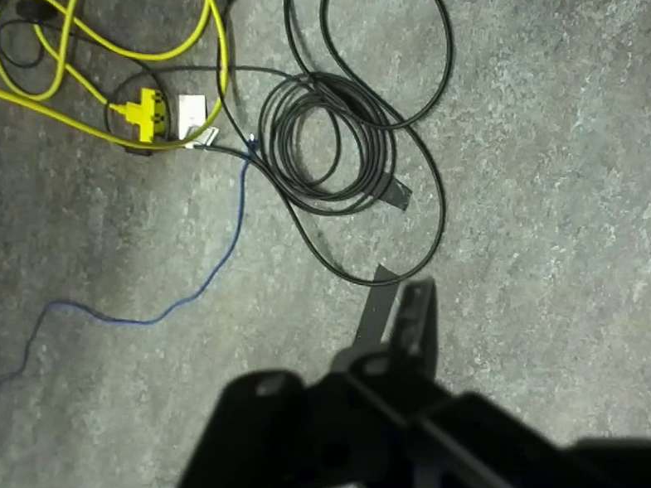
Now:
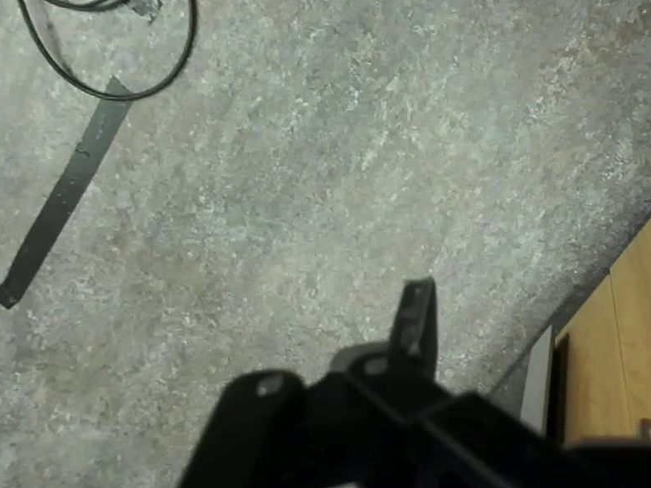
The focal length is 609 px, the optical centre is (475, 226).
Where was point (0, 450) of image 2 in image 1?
out of view
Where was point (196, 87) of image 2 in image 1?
[454, 257]
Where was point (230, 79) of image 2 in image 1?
[485, 243]
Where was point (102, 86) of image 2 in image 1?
[370, 275]
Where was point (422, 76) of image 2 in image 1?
out of view
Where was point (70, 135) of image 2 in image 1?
[350, 324]
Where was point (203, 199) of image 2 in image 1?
[478, 360]
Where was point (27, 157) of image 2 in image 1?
[316, 351]
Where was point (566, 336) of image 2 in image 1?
out of view
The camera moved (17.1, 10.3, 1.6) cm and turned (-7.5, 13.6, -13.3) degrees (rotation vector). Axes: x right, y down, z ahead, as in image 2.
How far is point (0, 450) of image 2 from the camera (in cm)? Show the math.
In image 1: out of view, so can't triangulate
Depth ~ 119.8 cm
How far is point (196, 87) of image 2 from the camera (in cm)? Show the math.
In image 1: (454, 257)
Lens distortion: small
Without the rotation = (454, 257) rotated by (7.5, -13.6, 13.3) degrees = (309, 154)
Disparity in x = 309 - 196 = 113 px
Pixels from centre = 309 - 475 = -166 px
Depth = (focal length * move right - pixels from centre * move ahead) / disparity = (609 * 17.1 - (-166) * 1.6) / 113 = (10413.9 - (-265.6)) / 113 = 10679.5 / 113 = 94.5 cm
